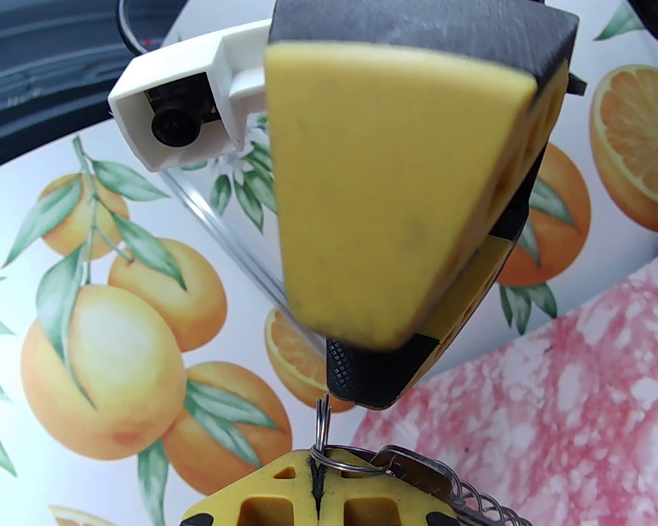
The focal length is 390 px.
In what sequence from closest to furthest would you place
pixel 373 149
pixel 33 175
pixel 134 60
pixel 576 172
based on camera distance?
1. pixel 373 149
2. pixel 134 60
3. pixel 576 172
4. pixel 33 175

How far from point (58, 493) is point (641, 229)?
3.342 feet

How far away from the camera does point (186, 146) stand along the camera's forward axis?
0.129 m

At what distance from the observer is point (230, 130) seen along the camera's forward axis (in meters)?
0.125

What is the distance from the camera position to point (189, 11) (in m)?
0.638

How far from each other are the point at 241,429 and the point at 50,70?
7.797 feet

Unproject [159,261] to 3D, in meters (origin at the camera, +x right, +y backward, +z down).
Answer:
(-0.336, -0.726, -0.005)

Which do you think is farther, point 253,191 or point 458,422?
point 253,191

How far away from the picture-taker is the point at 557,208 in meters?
0.549

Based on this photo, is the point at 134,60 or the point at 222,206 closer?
the point at 134,60

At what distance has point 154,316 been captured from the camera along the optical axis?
0.662m

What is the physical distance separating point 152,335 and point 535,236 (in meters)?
0.687

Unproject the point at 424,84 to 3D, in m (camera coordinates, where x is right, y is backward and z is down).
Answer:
(0.011, -0.039, -0.020)

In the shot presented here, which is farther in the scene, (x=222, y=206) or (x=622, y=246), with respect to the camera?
(x=222, y=206)

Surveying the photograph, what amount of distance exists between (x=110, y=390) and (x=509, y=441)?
0.611 m

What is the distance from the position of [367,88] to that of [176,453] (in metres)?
0.667

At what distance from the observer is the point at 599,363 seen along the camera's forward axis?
41.8cm

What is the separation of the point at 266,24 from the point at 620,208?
625 mm

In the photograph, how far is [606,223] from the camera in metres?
0.515

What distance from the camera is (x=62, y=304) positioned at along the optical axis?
1.799ft

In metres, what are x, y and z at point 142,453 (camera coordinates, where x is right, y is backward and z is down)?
(-0.300, -0.518, 0.305)

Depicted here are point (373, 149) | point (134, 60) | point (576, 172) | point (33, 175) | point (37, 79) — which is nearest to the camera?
point (373, 149)

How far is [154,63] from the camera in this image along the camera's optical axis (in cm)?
11.3
